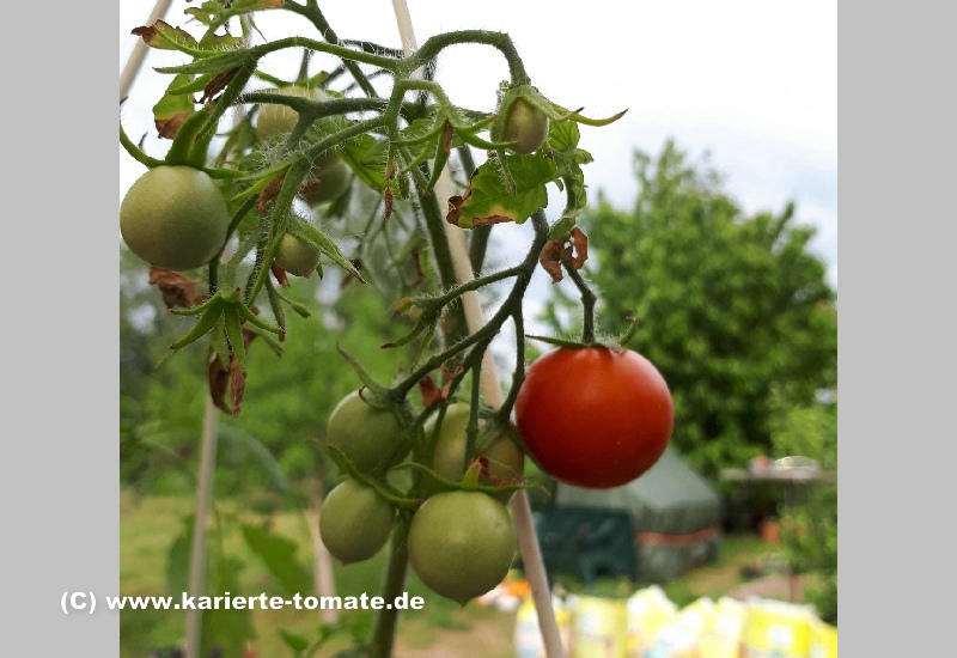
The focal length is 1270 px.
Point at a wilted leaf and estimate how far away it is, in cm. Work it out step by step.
Pixel: (497, 194)
Edge pixels: (446, 219), (555, 169)
Apparent span = √((555 − 446)² + (219 − 169)²) = 120 px
Actual span ≈ 2.5 cm
Distance from the camera = focal length × actual span / apparent span = 1270 × 2.5 / 120 = 26.5 cm
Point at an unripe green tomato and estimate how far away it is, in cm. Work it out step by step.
Pixel: (462, 543)
Edge pixels: (447, 597), (475, 492)
Apparent span = √((475 − 447)² + (597 − 492)²) = 109 px
Actual span ≈ 2.4 cm
Distance from the camera = focal length × actual span / apparent span = 1270 × 2.4 / 109 = 28.0 cm
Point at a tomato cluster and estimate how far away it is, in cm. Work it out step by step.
Pixel: (439, 509)
Edge pixels: (327, 430), (511, 561)
Apparent span = √((511 − 327)² + (561 − 430)²) = 226 px
Actual span ≈ 5.3 cm
Distance from the camera = focal length × actual span / apparent span = 1270 × 5.3 / 226 = 29.8 cm
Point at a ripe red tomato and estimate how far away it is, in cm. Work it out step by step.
Pixel: (595, 415)
Edge pixels: (516, 404), (671, 426)
Apparent span = √((671 − 516)² + (426 − 404)²) = 157 px
Actual span ≈ 3.8 cm
Distance from the camera = focal length × actual span / apparent span = 1270 × 3.8 / 157 = 30.7 cm
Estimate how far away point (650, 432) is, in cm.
30.7
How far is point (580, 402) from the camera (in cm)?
30.0
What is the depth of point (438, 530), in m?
0.28
